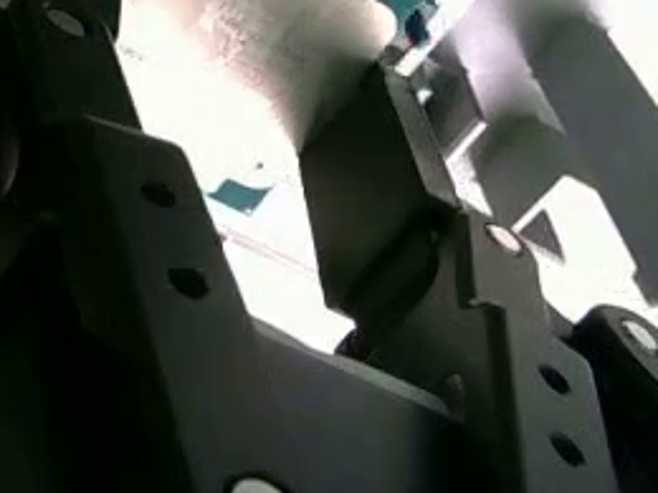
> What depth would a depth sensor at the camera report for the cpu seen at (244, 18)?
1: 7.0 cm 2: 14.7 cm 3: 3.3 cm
2
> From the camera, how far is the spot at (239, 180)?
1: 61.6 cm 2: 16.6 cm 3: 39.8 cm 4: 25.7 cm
2
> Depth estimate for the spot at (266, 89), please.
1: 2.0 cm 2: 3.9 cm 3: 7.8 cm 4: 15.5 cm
4
